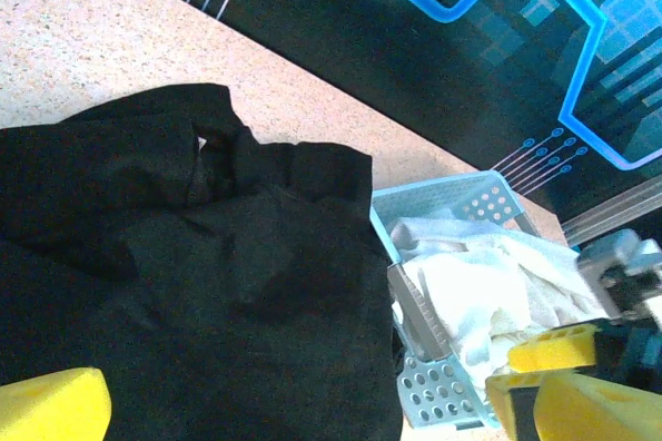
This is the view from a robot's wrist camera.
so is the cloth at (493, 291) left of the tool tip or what no
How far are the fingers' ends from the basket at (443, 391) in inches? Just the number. 11.1
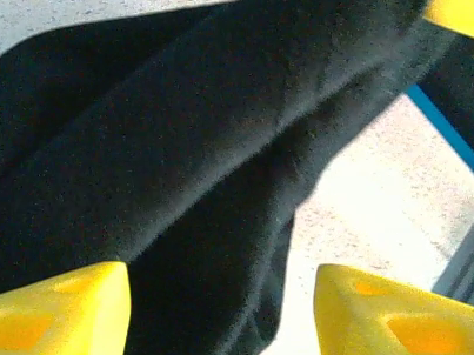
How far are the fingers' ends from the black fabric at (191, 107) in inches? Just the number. 1.5
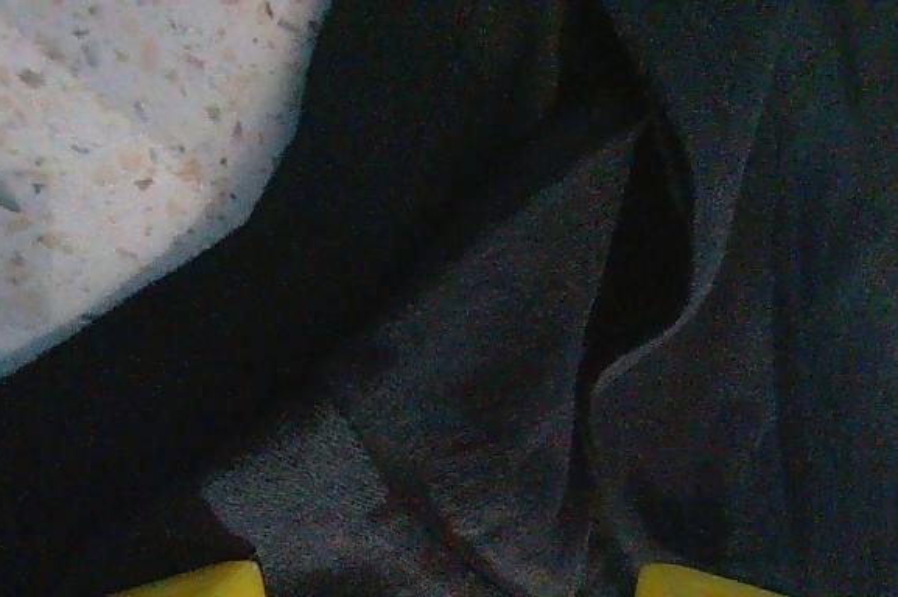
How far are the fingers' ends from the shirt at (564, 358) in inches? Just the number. 1.9
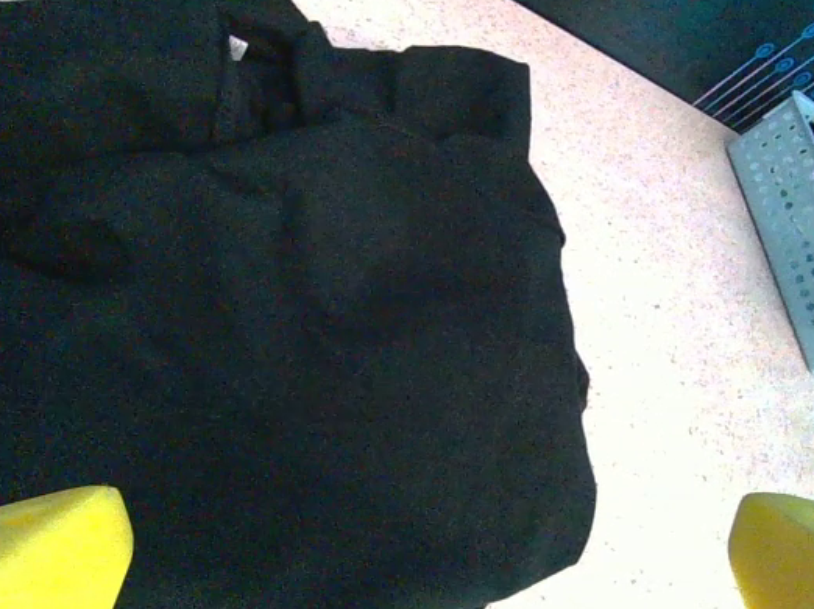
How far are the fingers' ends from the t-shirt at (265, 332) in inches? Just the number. 4.3
